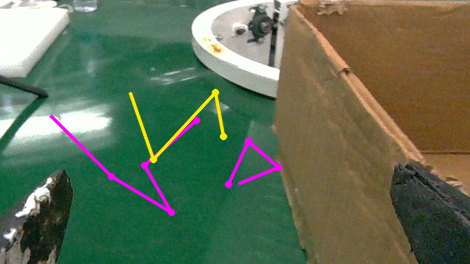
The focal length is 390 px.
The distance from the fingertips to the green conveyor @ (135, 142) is 44.4 cm.
